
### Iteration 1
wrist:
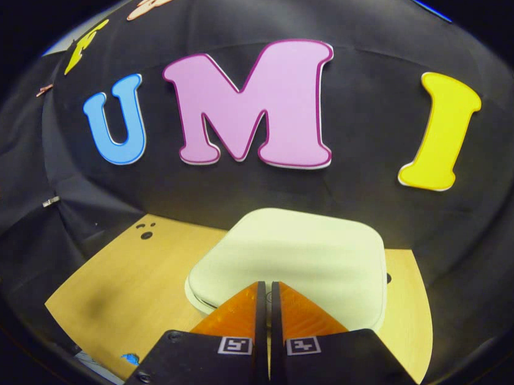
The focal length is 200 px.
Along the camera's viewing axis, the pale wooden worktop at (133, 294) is forty centimetres out.

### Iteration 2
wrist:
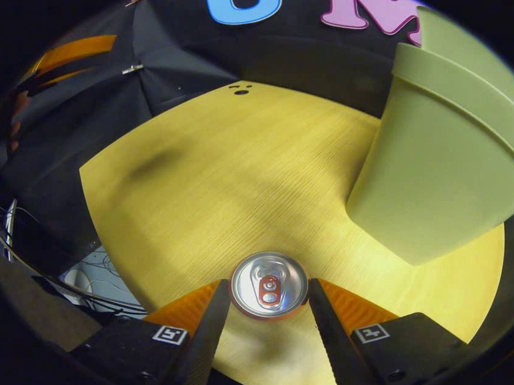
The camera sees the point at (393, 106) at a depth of thirteen centimetres.
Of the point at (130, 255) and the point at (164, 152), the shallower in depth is the point at (130, 255).
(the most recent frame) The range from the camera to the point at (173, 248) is twenty-six centimetres.
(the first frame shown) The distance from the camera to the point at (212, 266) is nineteen centimetres.
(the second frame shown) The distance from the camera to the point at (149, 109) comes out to seventy-five centimetres.
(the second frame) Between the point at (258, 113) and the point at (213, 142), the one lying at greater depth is the point at (258, 113).
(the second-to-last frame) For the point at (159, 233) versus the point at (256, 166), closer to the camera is the point at (256, 166).
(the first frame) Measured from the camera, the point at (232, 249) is twenty-two centimetres away.
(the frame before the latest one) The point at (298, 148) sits thirty-seven centimetres from the camera.
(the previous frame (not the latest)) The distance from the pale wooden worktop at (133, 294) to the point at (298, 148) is sixty centimetres.
